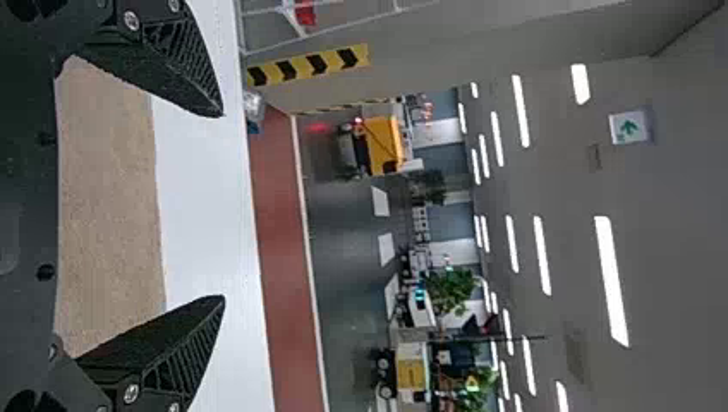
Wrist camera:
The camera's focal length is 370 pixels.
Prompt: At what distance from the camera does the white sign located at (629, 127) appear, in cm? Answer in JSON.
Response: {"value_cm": 269.2}

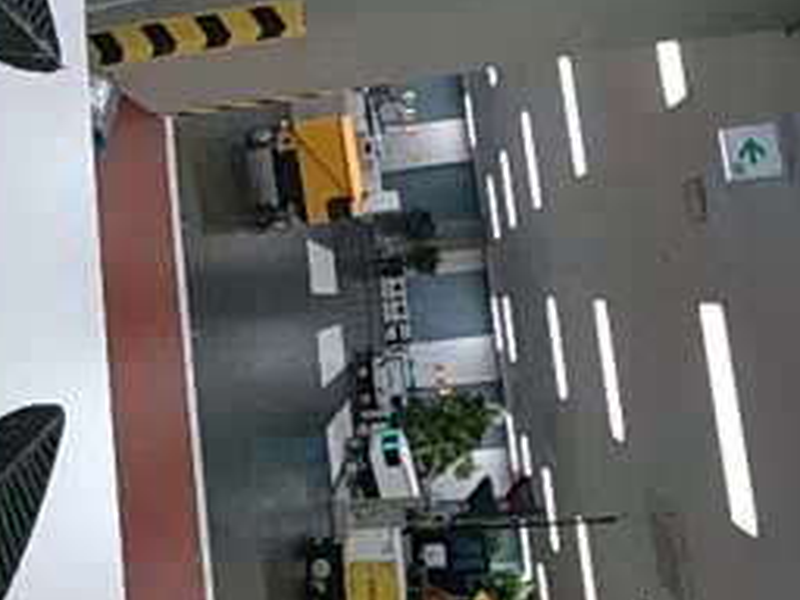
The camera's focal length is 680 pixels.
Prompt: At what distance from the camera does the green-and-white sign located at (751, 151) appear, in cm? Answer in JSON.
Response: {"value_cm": 284.3}

